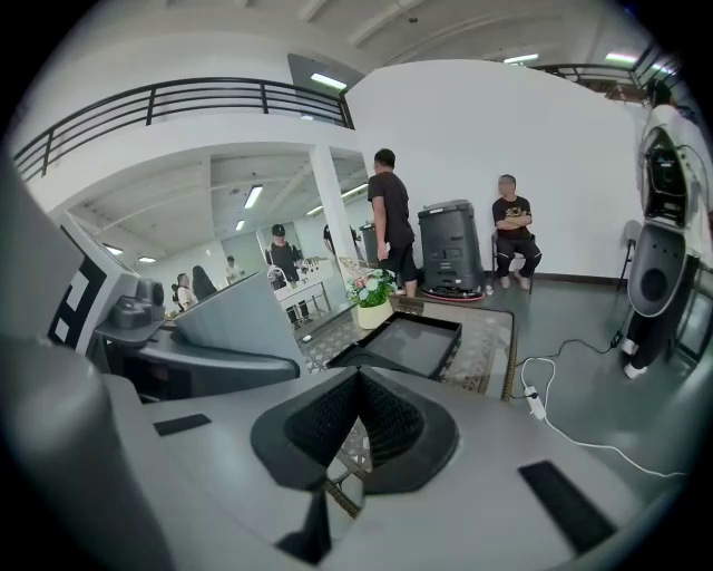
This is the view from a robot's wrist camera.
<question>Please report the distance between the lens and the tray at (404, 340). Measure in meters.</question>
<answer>around 0.450m</answer>
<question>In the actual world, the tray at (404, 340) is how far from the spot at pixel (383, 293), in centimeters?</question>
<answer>around 16.3cm</answer>
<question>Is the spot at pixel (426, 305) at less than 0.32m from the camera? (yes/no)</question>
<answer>no</answer>
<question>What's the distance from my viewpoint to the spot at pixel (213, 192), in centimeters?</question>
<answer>around 220.3cm</answer>
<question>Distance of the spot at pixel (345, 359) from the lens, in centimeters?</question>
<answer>around 40.3cm</answer>
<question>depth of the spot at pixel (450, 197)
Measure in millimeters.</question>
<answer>around 1934mm</answer>
